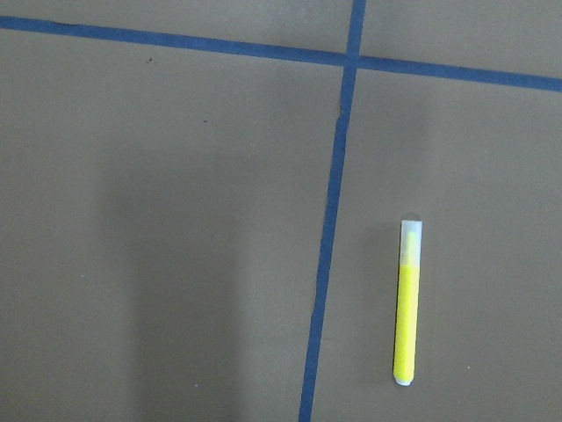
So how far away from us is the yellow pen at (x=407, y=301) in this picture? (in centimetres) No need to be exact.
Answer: 33
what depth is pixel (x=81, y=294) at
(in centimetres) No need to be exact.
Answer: 34
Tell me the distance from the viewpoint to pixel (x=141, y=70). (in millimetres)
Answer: 325
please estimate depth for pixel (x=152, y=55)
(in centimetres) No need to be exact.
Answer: 32
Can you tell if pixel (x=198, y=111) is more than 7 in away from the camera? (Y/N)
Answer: Y
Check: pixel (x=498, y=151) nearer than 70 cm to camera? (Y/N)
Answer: Y
